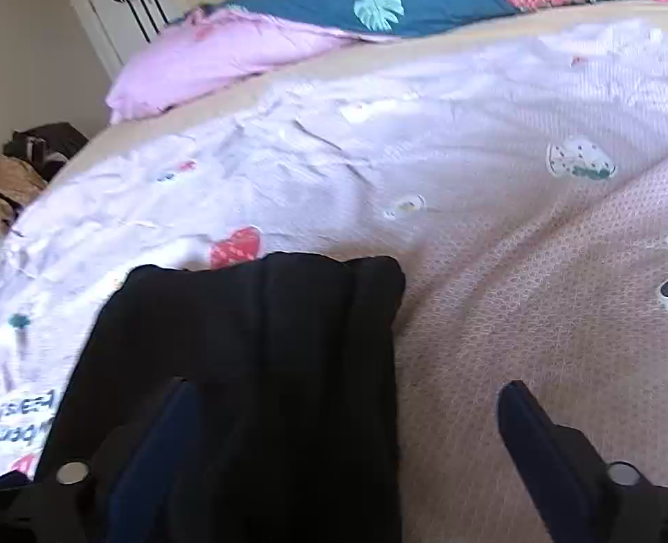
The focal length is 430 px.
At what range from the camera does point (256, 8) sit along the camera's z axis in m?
0.957

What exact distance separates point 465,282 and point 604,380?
9.9 centimetres

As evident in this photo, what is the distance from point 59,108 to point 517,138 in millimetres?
3002

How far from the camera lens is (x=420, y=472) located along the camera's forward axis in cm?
16.7

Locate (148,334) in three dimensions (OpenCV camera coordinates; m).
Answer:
(-0.116, 0.039, 0.246)

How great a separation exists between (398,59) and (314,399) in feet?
2.190

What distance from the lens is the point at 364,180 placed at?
373mm

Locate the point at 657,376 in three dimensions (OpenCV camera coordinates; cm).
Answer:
(14.8, 4.8, 15.0)

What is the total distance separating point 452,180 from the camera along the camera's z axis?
0.325 meters

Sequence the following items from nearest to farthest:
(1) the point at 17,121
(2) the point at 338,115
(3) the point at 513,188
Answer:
1. (3) the point at 513,188
2. (2) the point at 338,115
3. (1) the point at 17,121

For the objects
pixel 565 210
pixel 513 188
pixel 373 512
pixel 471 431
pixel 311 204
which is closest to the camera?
pixel 373 512

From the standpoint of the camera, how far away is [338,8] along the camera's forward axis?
82.6cm

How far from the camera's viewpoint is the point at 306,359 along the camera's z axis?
19.0cm

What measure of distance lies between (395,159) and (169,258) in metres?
0.234

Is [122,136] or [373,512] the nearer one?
[373,512]

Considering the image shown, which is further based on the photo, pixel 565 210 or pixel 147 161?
pixel 147 161

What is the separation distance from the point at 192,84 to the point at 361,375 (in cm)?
109.8

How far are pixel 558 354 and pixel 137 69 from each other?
51.41 inches

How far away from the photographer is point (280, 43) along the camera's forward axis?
36.91 inches

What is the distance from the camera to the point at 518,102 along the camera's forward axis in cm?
37.4

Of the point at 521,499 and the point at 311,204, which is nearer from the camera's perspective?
the point at 521,499

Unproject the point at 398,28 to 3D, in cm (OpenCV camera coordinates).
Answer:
(13.1, -51.0, 78.0)

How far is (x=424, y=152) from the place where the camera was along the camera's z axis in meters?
0.369
